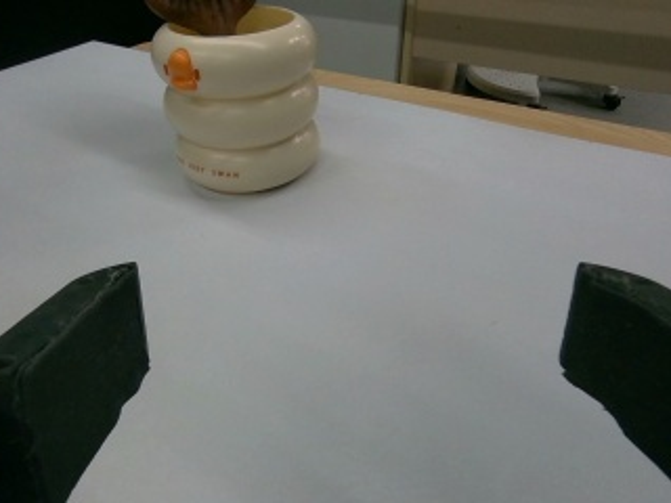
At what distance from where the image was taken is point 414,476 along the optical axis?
0.17 meters

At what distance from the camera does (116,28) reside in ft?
3.04

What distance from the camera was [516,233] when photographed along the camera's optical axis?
0.910ft

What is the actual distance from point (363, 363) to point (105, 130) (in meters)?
0.32

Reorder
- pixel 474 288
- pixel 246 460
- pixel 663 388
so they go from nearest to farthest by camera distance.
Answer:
pixel 663 388 → pixel 246 460 → pixel 474 288

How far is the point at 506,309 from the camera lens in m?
0.23

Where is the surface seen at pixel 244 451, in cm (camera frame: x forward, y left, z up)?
(17.2, 3.5, -7.7)

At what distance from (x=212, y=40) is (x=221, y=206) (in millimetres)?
101

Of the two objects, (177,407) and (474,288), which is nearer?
(177,407)

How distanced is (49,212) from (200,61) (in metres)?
0.15

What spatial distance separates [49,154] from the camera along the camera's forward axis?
354mm

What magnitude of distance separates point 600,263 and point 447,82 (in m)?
1.81

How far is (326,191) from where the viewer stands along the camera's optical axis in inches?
12.24

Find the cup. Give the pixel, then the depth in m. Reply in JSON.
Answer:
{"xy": [237, 99], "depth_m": 0.265}

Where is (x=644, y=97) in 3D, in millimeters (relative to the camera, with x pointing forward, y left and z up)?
(1912, -1257, 628)

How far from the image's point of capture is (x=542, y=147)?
356mm

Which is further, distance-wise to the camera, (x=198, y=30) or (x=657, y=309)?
(x=198, y=30)

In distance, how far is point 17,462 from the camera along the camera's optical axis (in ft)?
0.19
